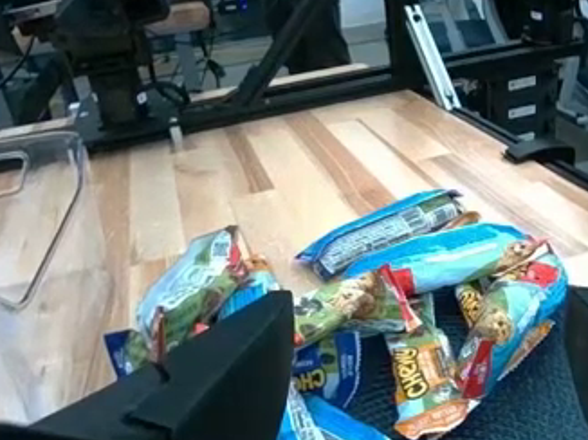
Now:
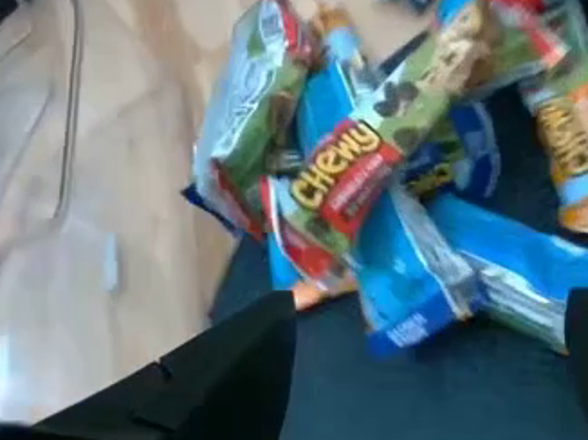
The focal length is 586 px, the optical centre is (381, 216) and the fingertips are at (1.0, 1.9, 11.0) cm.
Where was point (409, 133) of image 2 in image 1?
[310, 328]
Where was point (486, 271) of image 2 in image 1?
out of view
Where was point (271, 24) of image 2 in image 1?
[220, 248]
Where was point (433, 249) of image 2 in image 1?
[301, 417]
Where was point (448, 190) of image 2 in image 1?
[317, 394]
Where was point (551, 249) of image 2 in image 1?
out of view
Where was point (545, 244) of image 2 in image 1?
[380, 439]
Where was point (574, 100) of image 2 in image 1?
[419, 351]
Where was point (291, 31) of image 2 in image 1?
[234, 257]
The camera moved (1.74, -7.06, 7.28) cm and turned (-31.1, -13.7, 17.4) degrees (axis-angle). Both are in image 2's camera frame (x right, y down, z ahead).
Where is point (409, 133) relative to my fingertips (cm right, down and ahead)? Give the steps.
Same point in image 1: (310, 328)
Lens distortion: small
With the camera's turn undone = (310, 328) rotated by (31.1, 13.7, -17.4) degrees = (440, -2)
Parallax in y = -2 - 133 = -135 px
Pixels from centre = -2 - 216 = -218 px
Depth = (focal length * move down - pixels from centre * move ahead) / parallax = (586 * (-7.06) - (-218) * 7.28) / (-135) = (-4137.16 - (-1587.04)) / (-135) = -2550.12 / (-135) = 18.9 cm
Right of the camera = (x - centre x) * depth / focal length = (409 - 381) * 18.9 / 586 = 0.9 cm
Down from the camera = (y - centre y) * depth / focal length = (133 - 216) * 18.9 / 586 = -2.7 cm
From the fingertips = (right, down, depth) - fingertips = (0.9, -2.7, 18.9) - (1.0, 1.9, 11.0) = (-0.1, -4.6, 7.9) cm
Between the fingers? no
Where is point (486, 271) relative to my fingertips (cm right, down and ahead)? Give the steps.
Same point in image 1: out of view, so can't triangulate
Depth: about 19.2 cm
Right of the camera = (x - centre x) * depth / focal length = (486 - 381) * 19.2 / 586 = 3.4 cm
Down from the camera = (y - centre y) * depth / focal length = (271 - 216) * 19.2 / 586 = 1.8 cm
From the fingertips = (right, down, depth) - fingertips = (3.4, 1.8, 19.2) - (1.0, 1.9, 11.0) = (2.4, -0.1, 8.2) cm
Between the fingers? no
